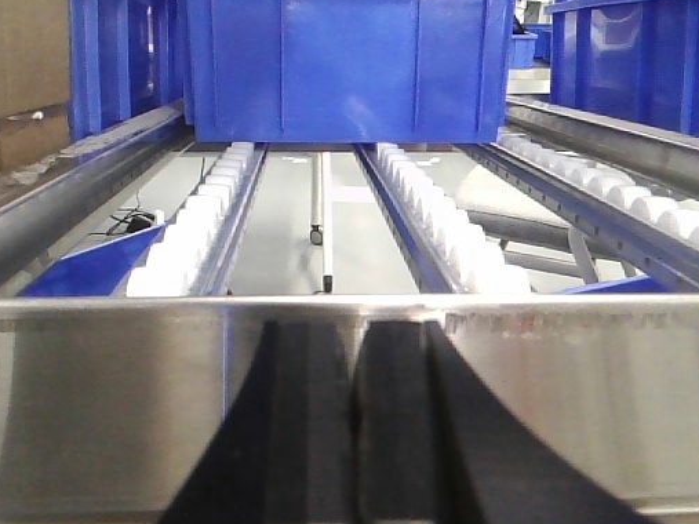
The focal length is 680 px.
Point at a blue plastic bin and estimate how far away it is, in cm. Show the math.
Location: (299, 53)
Edges: (182, 50), (506, 57)
Size in pixels = √((506 − 182)² + (57 − 50)²) = 324 px
Real size ≈ 32.9 cm
Depth = focal length × real size ÷ size in pixels = 680 × 32.9 ÷ 324 = 69.0 cm
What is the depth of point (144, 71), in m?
0.800
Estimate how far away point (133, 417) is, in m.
0.203
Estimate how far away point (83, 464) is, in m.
0.199
